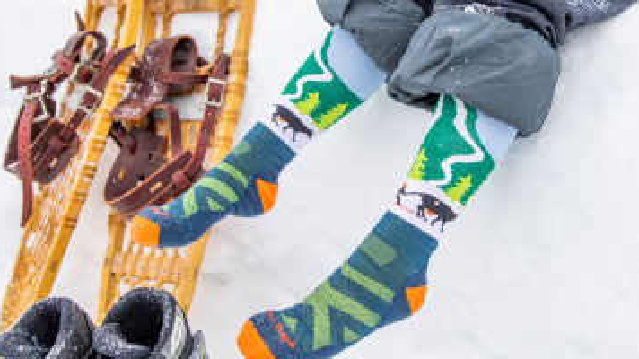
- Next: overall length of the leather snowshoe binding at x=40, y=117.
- 34.6 cm
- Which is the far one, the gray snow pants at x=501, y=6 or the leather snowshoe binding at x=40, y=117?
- the leather snowshoe binding
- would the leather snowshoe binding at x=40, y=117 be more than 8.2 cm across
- yes
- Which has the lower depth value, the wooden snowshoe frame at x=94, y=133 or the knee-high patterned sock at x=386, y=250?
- the knee-high patterned sock
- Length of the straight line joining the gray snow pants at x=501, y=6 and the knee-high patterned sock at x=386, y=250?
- 29.0 cm
